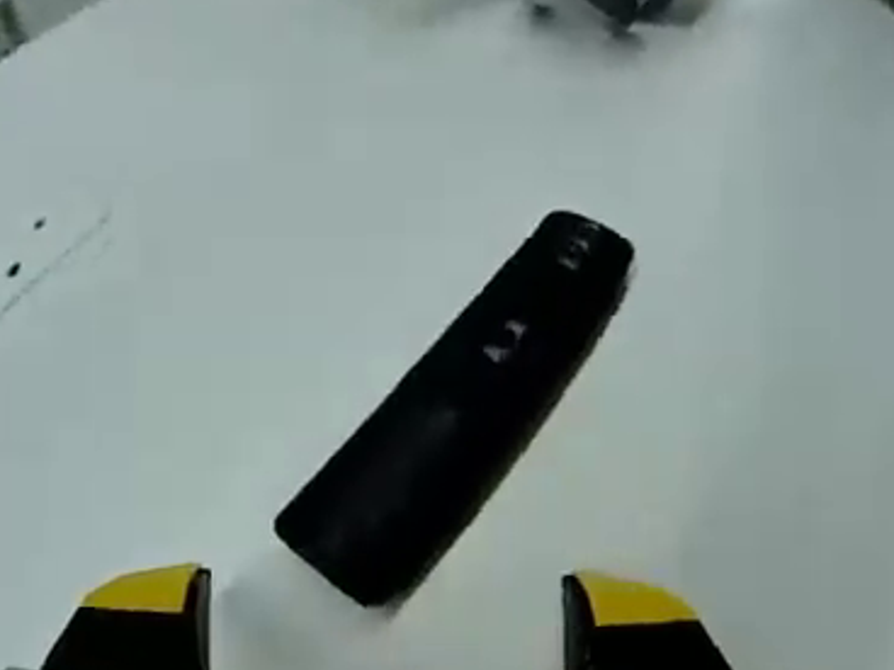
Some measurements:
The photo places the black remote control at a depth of 5 inches.
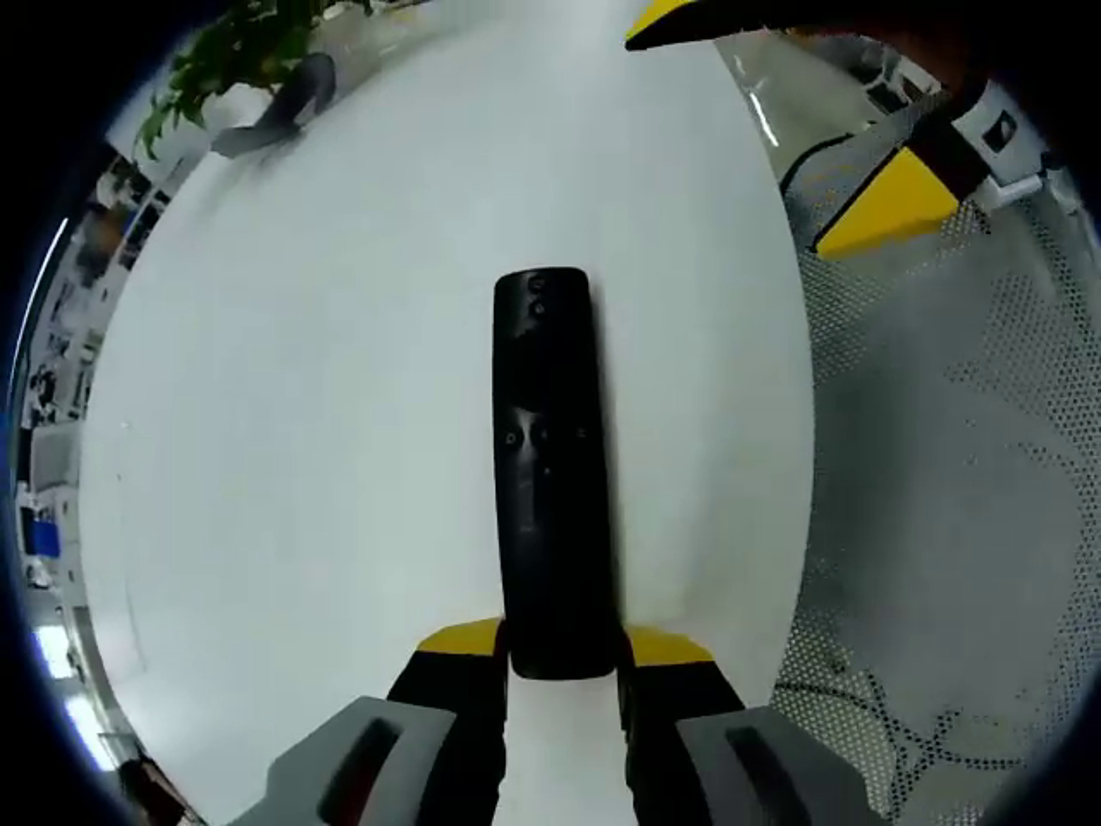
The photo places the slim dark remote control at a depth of 4 inches.
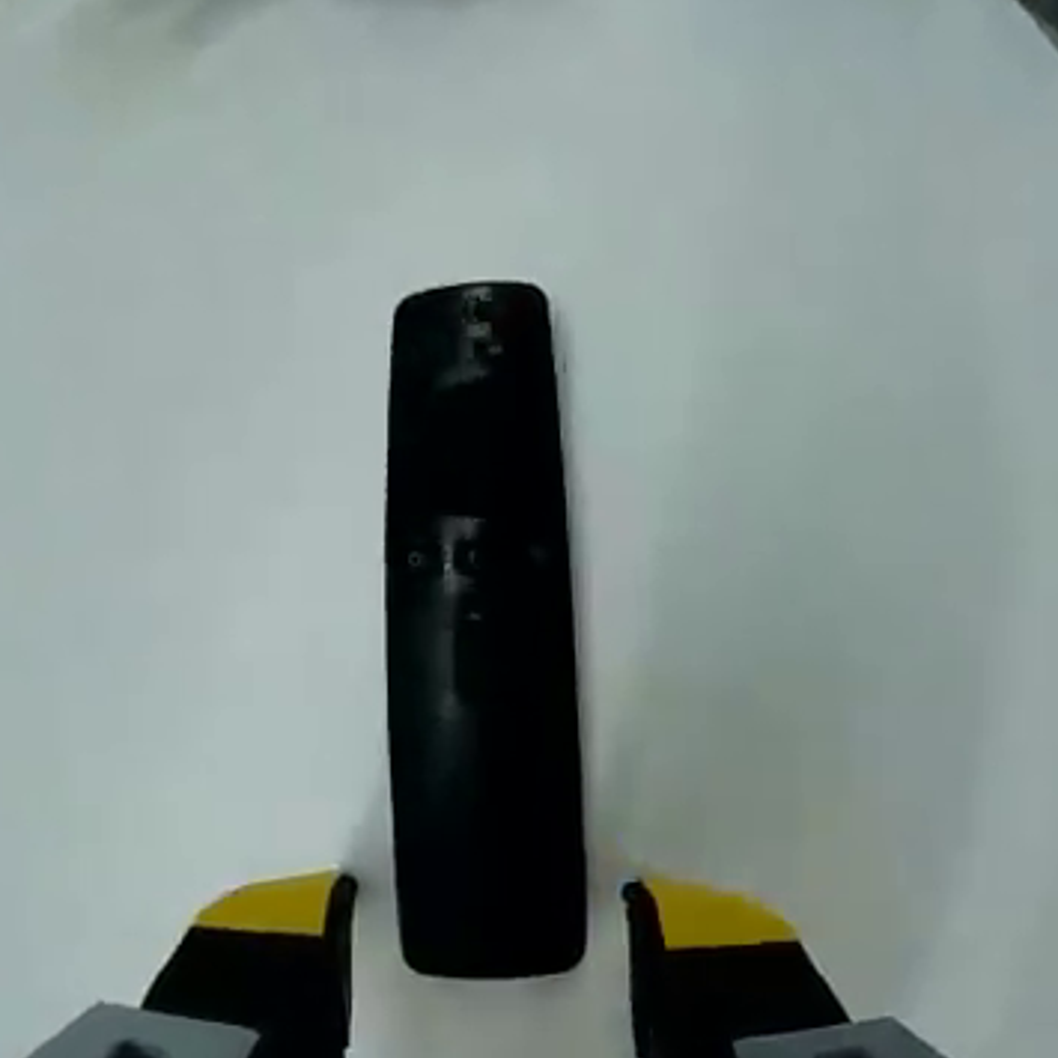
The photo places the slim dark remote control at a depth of 4 inches.
